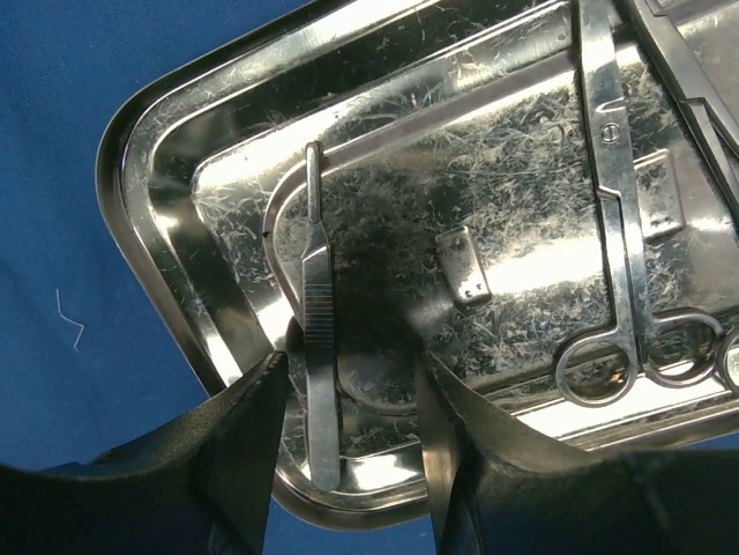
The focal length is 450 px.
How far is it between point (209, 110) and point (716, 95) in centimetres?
13.4

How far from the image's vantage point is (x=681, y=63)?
0.367 ft

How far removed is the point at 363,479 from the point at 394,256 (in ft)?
0.28

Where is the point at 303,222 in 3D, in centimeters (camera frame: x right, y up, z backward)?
(-2.2, 1.7, -13.2)

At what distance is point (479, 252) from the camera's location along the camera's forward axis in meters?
0.13

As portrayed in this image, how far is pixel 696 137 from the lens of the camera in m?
0.12

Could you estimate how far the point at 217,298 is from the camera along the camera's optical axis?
0.464ft

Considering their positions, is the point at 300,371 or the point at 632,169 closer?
the point at 632,169

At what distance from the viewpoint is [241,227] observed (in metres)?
0.13

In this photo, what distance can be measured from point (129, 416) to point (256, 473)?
0.08m

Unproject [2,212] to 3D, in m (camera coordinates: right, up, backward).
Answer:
(-0.112, 0.021, -0.133)

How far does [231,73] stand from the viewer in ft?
0.39

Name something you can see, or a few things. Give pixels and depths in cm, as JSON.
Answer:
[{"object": "scalpel handle", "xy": [318, 313], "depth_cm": 14.1}, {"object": "tray", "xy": [163, 266], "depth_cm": 13.7}]

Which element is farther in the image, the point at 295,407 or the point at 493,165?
the point at 295,407

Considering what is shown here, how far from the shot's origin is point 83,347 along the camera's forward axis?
15.0 centimetres

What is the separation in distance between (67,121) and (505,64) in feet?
0.39

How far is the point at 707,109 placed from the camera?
116 millimetres

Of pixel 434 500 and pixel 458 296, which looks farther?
pixel 458 296
